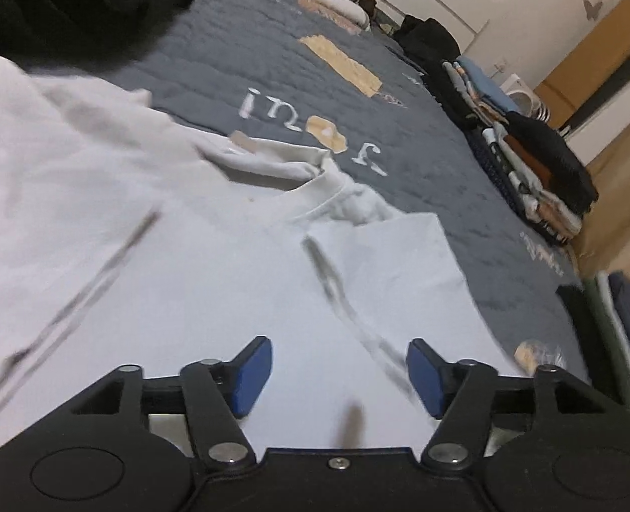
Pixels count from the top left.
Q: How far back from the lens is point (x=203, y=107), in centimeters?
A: 31.8 centimeters from the camera.
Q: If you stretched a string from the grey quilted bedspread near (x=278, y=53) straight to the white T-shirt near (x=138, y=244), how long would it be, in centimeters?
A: It comes to 46.6 centimeters.
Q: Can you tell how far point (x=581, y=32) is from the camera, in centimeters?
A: 147.5 centimeters from the camera.
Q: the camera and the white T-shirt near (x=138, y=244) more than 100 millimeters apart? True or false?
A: true
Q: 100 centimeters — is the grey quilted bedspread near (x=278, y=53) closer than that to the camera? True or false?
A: true
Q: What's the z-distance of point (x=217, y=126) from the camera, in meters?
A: Roughly 0.313 meters.
